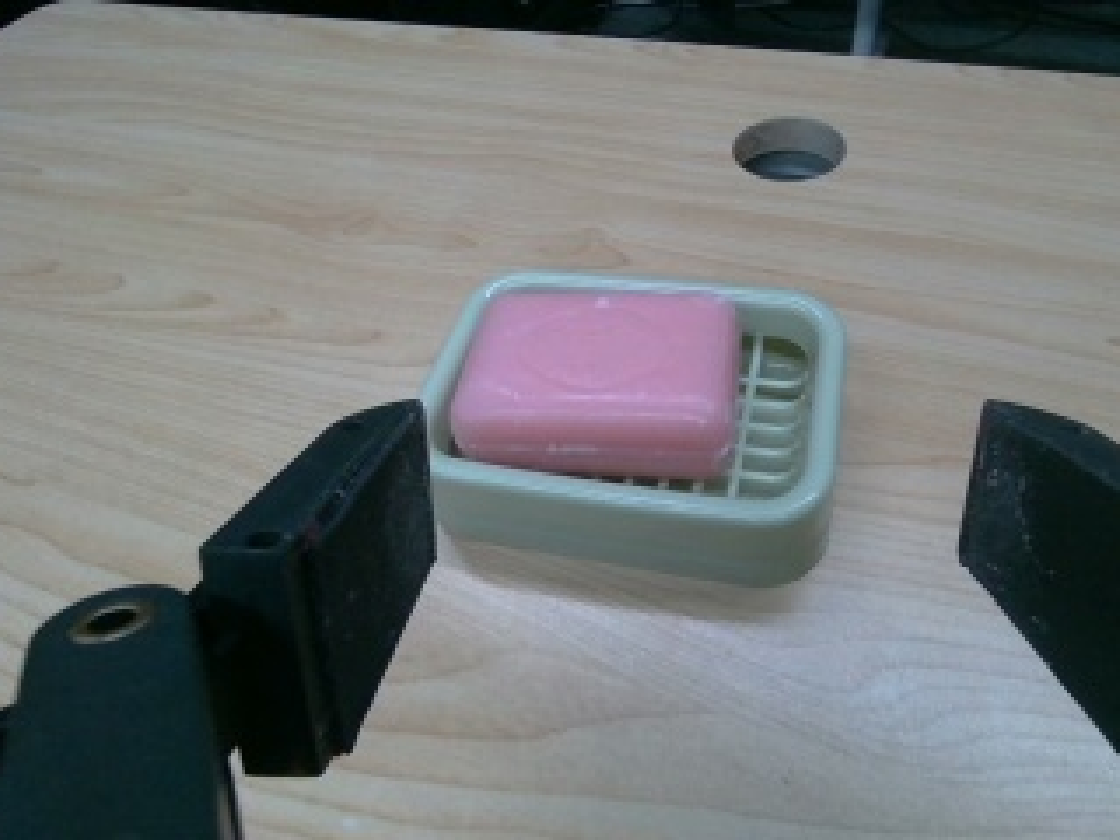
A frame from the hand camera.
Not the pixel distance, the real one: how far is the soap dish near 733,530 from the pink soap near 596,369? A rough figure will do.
57mm.
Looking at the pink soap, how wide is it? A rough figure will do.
76mm.
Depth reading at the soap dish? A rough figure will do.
193mm.
